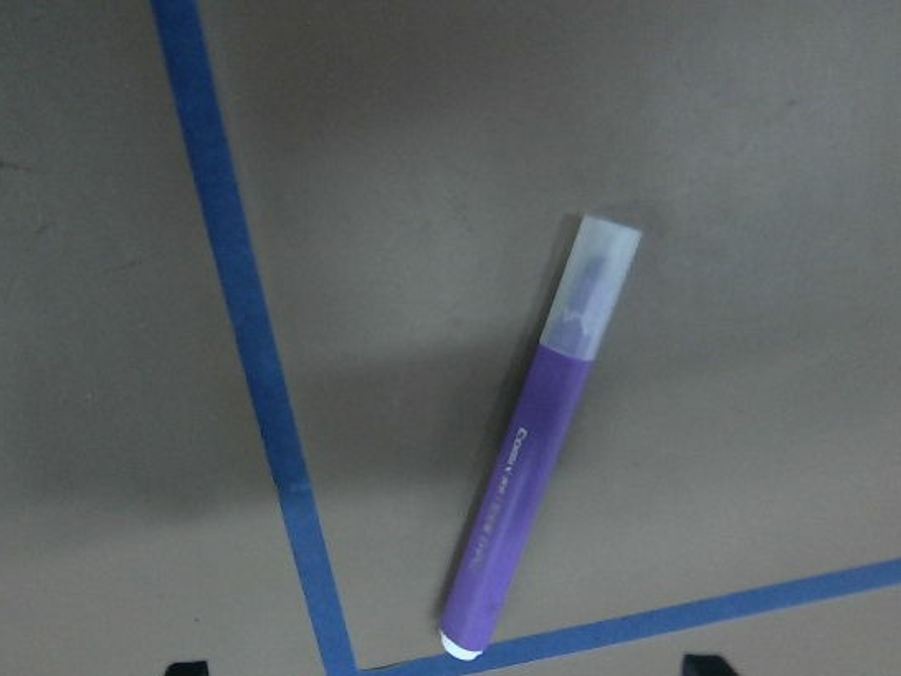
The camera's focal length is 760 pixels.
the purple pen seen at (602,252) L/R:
right
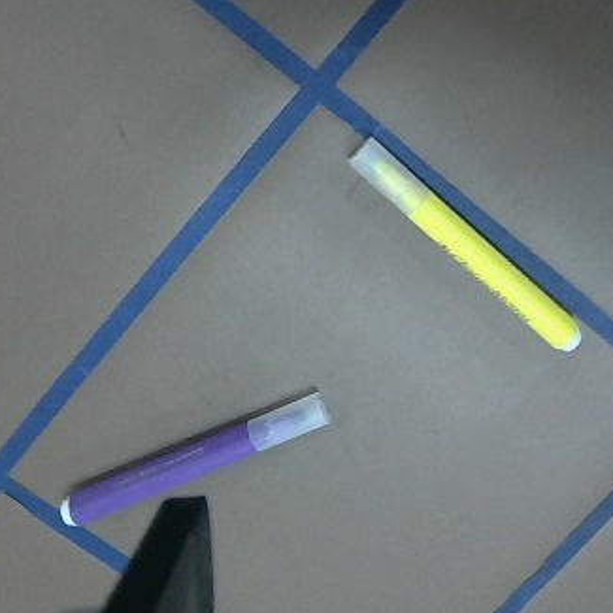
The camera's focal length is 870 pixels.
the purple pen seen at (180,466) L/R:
left
